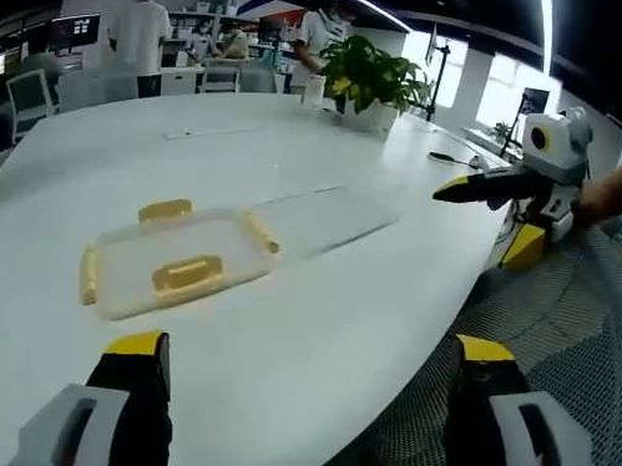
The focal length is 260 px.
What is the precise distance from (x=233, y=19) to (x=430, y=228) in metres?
6.346

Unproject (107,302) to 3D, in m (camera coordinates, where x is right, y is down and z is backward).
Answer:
(-0.175, 0.063, -0.174)

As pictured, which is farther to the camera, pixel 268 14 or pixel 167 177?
pixel 268 14

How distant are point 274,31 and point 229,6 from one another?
7.280 ft

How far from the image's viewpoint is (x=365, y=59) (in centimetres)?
68.8

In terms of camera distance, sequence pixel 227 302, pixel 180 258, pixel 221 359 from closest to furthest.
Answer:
1. pixel 221 359
2. pixel 227 302
3. pixel 180 258

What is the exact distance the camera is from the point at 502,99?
386.8 centimetres

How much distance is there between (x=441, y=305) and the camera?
257 mm

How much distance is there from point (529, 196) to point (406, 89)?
0.652 m

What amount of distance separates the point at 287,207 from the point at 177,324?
0.215m

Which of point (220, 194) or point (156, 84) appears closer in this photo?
point (220, 194)

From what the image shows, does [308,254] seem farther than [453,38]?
No

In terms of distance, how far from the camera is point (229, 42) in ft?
12.393

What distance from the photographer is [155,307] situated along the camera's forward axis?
0.616 ft

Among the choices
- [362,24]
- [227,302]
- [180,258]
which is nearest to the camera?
[227,302]

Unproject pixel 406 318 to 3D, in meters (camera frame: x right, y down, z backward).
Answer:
(0.093, 0.084, -0.237)

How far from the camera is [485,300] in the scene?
0.268 meters

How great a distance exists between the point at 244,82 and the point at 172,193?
263.2 centimetres

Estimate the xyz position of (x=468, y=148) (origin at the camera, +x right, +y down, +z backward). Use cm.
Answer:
(86.2, -44.8, -121.0)

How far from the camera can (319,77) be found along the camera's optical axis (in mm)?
982

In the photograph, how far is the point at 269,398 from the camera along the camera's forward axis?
0.155m

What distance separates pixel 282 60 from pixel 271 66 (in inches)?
86.15

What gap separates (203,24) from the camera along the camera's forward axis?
4163mm
